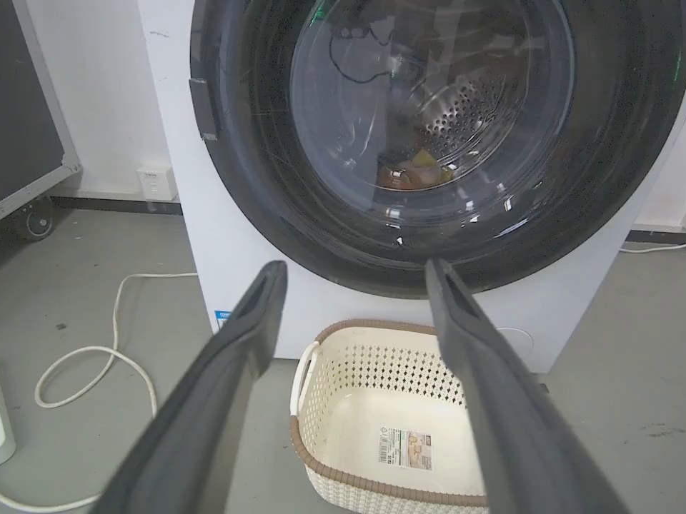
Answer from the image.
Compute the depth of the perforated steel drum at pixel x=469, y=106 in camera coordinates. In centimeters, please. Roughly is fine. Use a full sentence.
The camera is separated from the perforated steel drum at pixel x=469, y=106 by 41 centimeters.

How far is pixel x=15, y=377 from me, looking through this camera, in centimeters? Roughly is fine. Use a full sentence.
The camera is separated from pixel x=15, y=377 by 65 centimeters.

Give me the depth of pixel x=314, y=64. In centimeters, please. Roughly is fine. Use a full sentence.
Seen from the camera, pixel x=314, y=64 lies at a depth of 39 centimeters.

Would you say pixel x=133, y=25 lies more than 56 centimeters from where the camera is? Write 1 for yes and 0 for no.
1

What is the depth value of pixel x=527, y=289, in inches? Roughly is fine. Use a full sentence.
The distance from the camera to pixel x=527, y=289 is 20 inches.

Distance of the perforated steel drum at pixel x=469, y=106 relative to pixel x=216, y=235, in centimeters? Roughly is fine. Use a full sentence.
Measured in 3D, the distance from pixel x=216, y=235 to the perforated steel drum at pixel x=469, y=106 is 38 centimeters.

